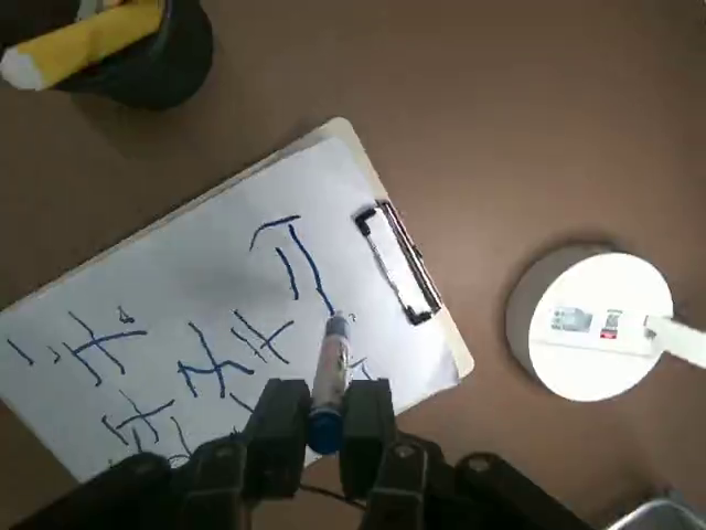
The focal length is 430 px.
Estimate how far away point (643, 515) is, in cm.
34.6
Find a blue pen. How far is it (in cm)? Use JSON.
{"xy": [324, 436], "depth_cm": 12.6}
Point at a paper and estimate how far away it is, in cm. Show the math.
Position in the image: (152, 348)
Opposite edges: (40, 437), (377, 267)
Apparent size = √((377 − 40)² + (437 − 267)²) = 377 px
True size ≈ 27.7 cm
Depth = focal length × true size / apparent size = 430 × 27.7 / 377 = 31.6 cm
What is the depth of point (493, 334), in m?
0.342
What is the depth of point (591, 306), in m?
0.317
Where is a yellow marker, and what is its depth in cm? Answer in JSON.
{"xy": [42, 61], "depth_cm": 16.4}
